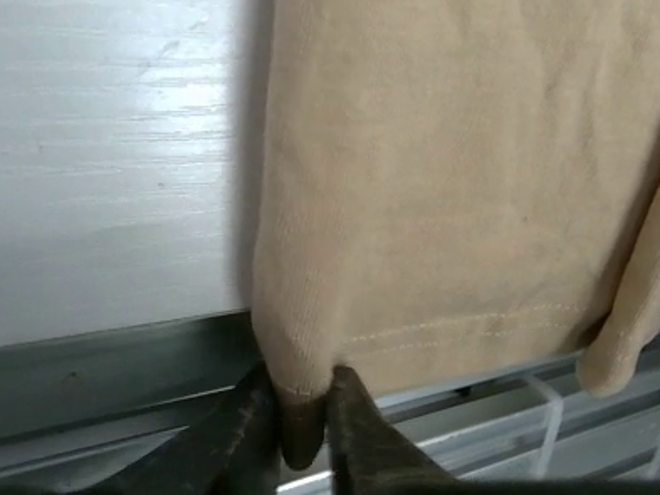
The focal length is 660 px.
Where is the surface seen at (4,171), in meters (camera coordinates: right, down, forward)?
(-0.046, -0.011, 0.094)

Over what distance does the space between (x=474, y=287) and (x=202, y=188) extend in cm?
6.9

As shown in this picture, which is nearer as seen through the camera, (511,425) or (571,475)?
(511,425)

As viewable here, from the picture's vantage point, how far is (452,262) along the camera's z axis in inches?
5.59

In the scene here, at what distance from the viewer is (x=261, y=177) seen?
0.376ft

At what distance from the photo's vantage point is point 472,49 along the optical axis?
0.398 ft

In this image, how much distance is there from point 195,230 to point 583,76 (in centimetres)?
8.6

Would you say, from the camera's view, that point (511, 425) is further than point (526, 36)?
Yes

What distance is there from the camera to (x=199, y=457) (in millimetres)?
89

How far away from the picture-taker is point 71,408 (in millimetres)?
114

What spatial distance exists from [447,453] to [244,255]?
9.2 cm

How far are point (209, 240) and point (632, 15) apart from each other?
0.098 meters

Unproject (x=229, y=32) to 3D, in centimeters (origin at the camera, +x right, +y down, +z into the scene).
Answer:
(-1.5, -3.2, 10.3)

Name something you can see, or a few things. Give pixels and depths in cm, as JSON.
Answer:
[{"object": "tan t-shirt", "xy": [474, 146], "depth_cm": 13.2}]

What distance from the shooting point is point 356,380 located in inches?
5.02

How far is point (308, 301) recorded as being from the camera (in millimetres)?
121

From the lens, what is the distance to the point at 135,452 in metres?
0.124

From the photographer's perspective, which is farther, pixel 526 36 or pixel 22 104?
pixel 526 36
